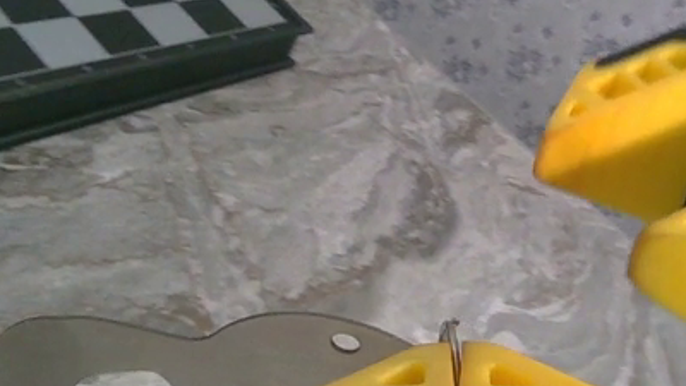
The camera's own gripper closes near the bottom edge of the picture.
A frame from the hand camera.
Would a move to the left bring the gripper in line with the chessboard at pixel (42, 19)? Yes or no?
Yes

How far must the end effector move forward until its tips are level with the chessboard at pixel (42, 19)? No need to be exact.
Approx. 34 centimetres

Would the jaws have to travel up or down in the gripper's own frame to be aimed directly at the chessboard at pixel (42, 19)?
Down

